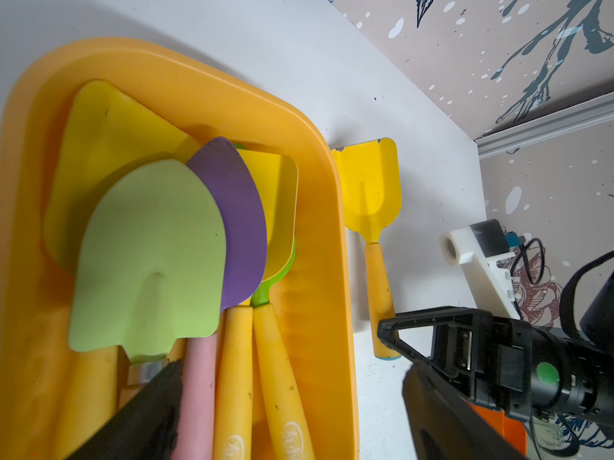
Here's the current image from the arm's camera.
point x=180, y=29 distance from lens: 7.5 in
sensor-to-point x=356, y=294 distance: 11.1 in
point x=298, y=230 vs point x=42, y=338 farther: point x=298, y=230
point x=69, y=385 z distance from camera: 4.5 in
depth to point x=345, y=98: 12.6 in
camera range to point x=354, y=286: 11.1 in
